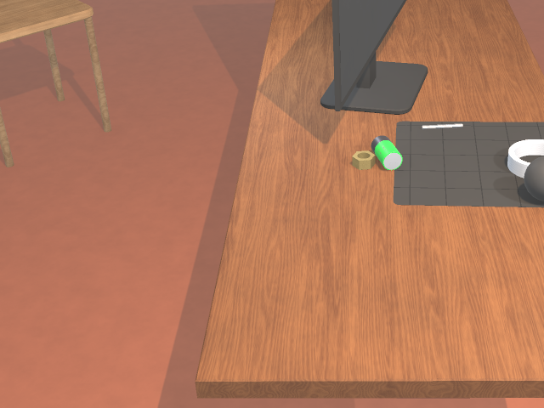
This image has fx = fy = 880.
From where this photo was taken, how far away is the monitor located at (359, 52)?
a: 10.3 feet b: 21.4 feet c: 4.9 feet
c: 4.9 feet
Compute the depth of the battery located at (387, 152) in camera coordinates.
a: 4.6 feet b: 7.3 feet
a: 4.6 feet
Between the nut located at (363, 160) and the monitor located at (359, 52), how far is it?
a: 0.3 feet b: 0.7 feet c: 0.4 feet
b: 0.7 feet
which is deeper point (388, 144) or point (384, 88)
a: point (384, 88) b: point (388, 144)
a: point (384, 88)
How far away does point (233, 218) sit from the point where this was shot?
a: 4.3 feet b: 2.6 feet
a: 4.3 feet
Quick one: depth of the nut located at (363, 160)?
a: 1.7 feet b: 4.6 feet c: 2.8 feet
b: 4.6 feet
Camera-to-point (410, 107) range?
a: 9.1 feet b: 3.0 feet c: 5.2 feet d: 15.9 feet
c: 5.2 feet
